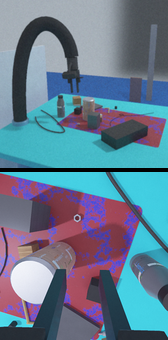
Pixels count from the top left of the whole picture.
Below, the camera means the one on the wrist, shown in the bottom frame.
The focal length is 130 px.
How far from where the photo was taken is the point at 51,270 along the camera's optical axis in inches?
5.93

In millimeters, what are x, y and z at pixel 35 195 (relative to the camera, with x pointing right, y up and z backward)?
(-95, 118, -246)

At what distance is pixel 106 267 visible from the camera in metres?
0.269

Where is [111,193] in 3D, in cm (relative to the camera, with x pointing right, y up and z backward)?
(5.0, 11.3, -23.2)

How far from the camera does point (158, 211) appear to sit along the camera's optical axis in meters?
0.231

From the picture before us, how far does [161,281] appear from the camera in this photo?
0.514 feet

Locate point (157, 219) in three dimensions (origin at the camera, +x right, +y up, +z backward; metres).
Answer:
(0.135, 0.068, -0.235)

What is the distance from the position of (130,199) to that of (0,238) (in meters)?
0.280

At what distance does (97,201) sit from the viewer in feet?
0.777

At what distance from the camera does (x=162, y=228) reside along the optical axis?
0.238m

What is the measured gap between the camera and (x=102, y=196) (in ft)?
0.770

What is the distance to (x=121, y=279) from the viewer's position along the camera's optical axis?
0.897 ft

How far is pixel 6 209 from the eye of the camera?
0.186 meters

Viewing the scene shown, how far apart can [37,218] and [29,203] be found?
0.099 feet
